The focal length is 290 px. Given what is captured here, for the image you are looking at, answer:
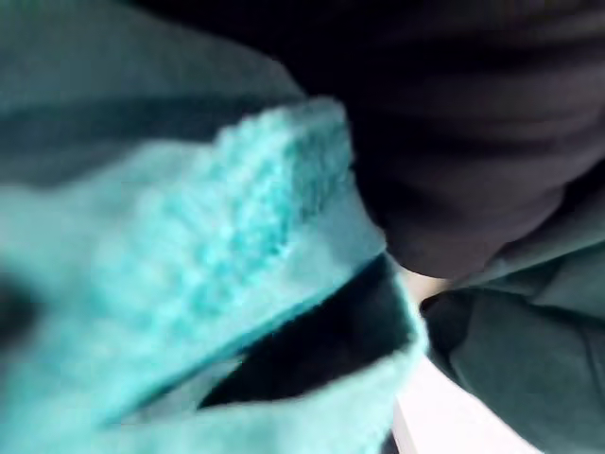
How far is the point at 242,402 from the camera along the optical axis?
6.5 centimetres

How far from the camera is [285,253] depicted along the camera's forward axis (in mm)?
65

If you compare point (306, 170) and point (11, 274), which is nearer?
point (11, 274)

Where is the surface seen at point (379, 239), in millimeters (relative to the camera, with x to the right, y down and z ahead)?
(19, 1, 80)

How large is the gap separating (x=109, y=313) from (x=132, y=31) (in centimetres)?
6.5

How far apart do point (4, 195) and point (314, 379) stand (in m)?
0.074

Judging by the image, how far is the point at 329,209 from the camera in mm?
72

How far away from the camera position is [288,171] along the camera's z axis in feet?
0.207

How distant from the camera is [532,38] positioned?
0.061 meters

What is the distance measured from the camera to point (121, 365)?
4.3 centimetres

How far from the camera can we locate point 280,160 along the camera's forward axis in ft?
0.203

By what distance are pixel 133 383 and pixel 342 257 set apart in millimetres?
47

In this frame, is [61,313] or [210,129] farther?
[210,129]

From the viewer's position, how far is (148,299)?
0.164 feet

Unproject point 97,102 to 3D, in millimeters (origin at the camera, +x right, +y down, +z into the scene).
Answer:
(-47, -29, 63)

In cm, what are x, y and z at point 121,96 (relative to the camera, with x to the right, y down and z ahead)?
(-4.5, -3.3, 6.8)

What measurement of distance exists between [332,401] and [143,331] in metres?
0.035

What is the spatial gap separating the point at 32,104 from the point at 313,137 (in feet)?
0.191

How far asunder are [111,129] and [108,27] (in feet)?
0.089

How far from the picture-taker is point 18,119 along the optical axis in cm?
5.8

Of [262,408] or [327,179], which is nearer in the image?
[262,408]
